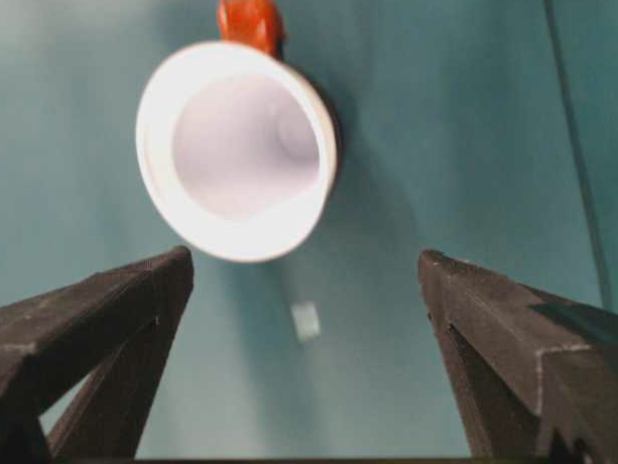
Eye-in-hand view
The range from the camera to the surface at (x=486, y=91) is 31 centimetres.
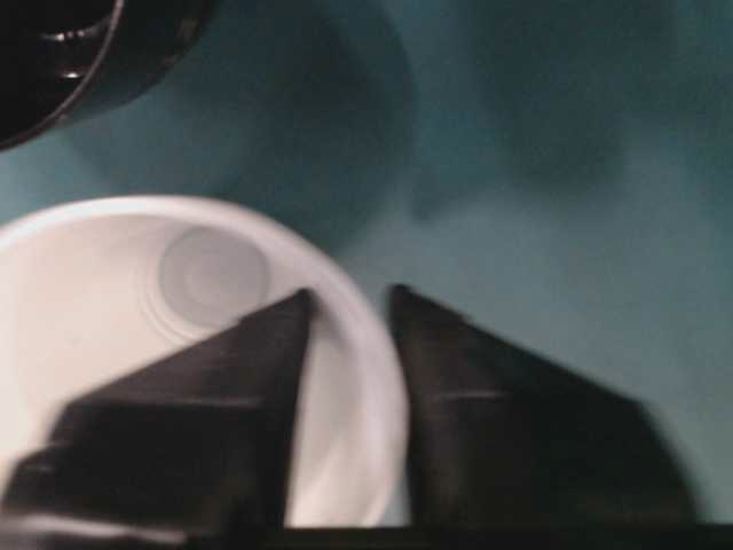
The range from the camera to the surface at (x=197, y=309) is 17 centimetres.
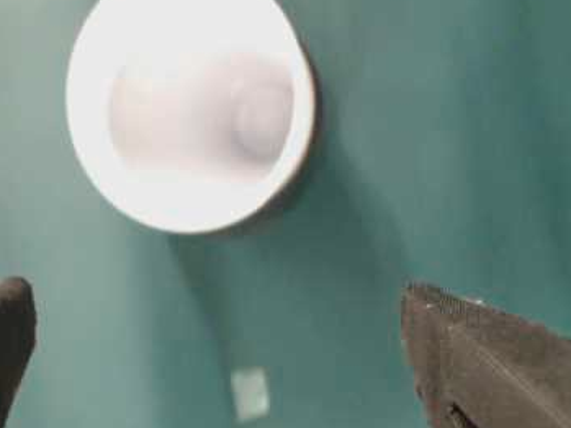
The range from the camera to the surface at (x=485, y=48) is 40 centimetres.
